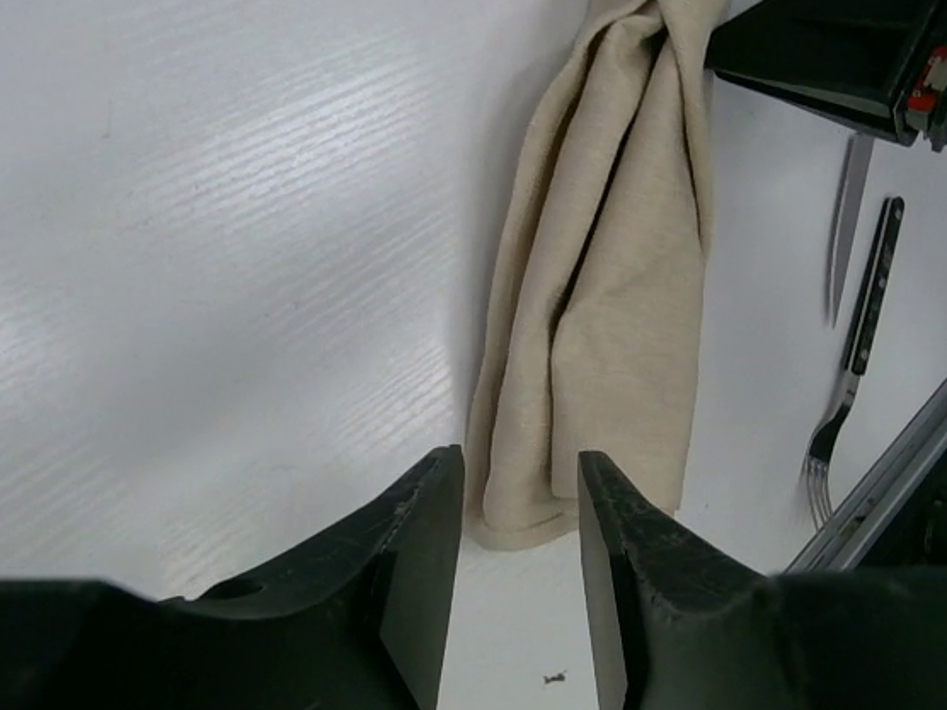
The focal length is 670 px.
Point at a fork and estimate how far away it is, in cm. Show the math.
Pixel: (871, 300)
Endpoints: (812, 513), (887, 200)
Span in pixels = sqrt((887 - 812)^2 + (513 - 200)^2) = 322 px
True span: about 20.0 cm
Depth = focal length * true span / span in pixels = 670 * 20.0 / 322 = 41.6 cm
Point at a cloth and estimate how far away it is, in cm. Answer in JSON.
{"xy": [595, 317], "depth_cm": 25.5}
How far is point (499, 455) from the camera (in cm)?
25.3
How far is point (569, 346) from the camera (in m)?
0.252
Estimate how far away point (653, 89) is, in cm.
25.3
